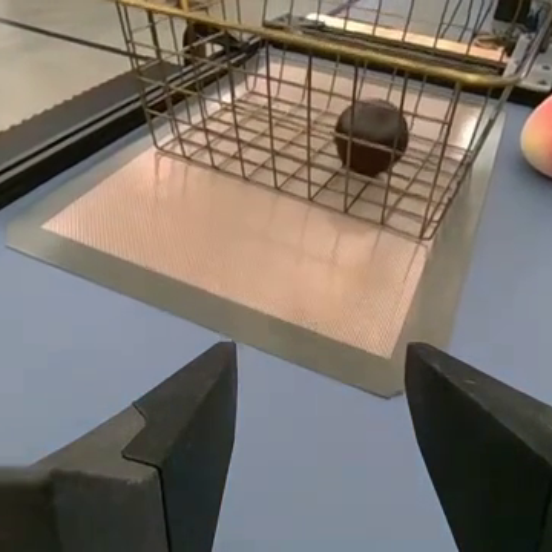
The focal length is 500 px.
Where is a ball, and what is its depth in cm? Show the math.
Position in the image: (371, 121)
Edge pixels: (371, 100), (371, 177)
Apparent size = 177 - 100 = 77 px
True size ≈ 5.6 cm
Distance = focal length × true size / apparent size = 500 × 5.6 / 77 = 36.4 cm
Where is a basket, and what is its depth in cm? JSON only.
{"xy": [296, 60], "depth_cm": 60.7}
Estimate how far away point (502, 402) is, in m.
0.074
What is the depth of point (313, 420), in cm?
24.3
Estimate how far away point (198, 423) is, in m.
0.075
